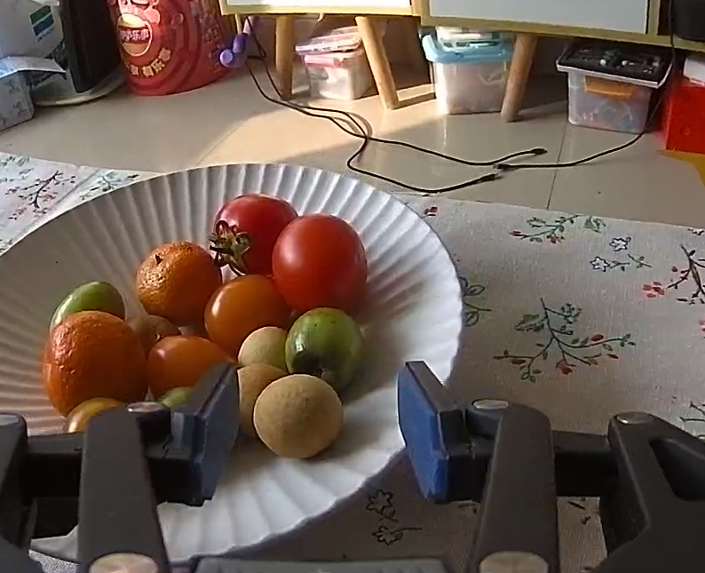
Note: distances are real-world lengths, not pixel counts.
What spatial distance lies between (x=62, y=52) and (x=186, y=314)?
1.543 m

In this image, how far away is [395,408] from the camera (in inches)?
7.88

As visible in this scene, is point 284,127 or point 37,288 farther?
point 284,127

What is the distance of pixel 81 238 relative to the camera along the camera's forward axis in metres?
0.291

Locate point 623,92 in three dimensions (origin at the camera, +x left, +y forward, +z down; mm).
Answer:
(-449, 988, -308)

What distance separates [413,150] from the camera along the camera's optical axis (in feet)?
3.477

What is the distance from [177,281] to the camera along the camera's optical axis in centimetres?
25.6

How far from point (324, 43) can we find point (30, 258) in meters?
0.991

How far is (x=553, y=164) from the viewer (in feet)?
3.224

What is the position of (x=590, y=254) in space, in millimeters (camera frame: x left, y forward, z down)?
(-111, 294, -13)

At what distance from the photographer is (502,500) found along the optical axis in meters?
0.074

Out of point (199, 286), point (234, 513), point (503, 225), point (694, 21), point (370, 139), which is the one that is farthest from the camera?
point (370, 139)

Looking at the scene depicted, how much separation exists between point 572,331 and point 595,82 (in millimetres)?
867

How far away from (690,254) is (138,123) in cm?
116.5

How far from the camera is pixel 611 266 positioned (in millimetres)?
287

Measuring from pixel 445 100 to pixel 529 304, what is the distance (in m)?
0.934

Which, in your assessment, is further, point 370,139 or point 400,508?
point 370,139

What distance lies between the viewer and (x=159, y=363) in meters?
0.223

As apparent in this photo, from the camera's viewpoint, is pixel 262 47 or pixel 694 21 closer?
pixel 694 21

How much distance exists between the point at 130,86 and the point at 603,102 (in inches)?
38.64

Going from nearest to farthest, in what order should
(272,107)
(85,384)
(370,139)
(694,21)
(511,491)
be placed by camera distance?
1. (511,491)
2. (85,384)
3. (694,21)
4. (370,139)
5. (272,107)

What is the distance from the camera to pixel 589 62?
0.970 meters

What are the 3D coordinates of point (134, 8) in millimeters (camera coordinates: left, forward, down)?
(444, 1215, -563)
